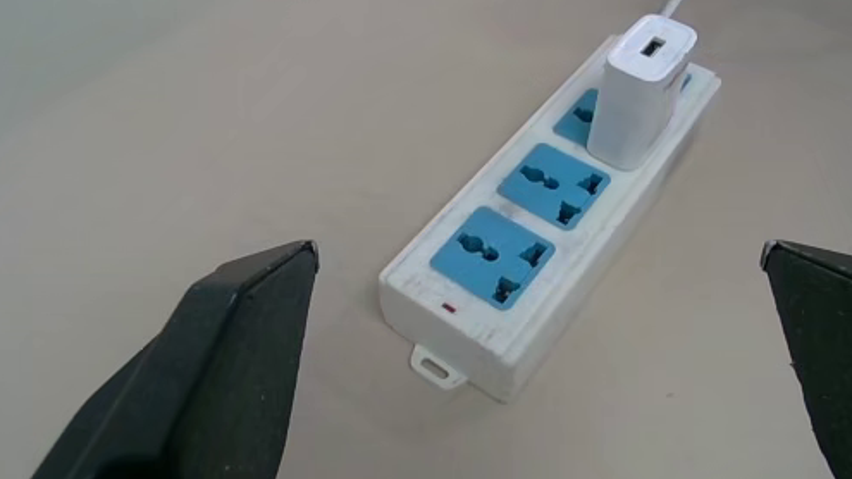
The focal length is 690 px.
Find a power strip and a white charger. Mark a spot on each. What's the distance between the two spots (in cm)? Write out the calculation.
Power strip: at (486, 288), depth ≈ 22.5 cm
White charger: at (648, 61), depth ≈ 23.3 cm
Gap across the image ≈ 9.5 cm
Depth gap = 23.3 − 22.5 = 0.8 cm
Total distance = √(gap across the image² + depth gap²) = √(9.5² + 0.8²) = 9.5 cm
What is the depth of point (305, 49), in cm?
35.3
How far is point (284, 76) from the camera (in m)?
0.34
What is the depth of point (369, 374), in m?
0.24
